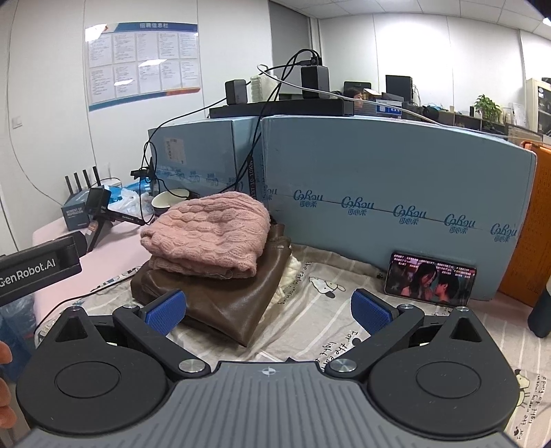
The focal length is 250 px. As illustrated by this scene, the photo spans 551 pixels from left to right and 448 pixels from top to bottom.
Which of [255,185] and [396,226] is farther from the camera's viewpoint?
[255,185]

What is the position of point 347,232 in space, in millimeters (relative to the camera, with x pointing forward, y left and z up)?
(426, -137, -5)

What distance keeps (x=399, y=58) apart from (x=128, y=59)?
337.6 cm

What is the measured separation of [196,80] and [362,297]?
2.65 m

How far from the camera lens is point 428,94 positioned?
2.63 metres

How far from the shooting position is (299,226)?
0.47 m

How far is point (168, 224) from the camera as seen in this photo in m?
0.42

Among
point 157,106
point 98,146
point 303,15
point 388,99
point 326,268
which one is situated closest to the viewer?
point 326,268

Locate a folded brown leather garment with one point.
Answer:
(224,303)

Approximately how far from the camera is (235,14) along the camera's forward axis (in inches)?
85.13

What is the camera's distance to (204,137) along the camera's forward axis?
0.55 meters

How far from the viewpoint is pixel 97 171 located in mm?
1725

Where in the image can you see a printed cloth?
(331,310)

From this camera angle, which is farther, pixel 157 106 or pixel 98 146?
pixel 157 106

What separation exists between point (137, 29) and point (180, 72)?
2.101 ft

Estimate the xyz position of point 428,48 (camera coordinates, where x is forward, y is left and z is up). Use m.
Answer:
(2.325, -2.211, 2.471)

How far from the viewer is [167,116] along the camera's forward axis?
2072mm

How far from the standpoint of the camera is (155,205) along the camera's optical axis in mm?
644

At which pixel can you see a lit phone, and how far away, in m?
(430,279), 0.359 m

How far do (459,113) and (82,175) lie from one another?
409.7 centimetres

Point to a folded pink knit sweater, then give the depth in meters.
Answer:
[207, 236], 0.390 meters
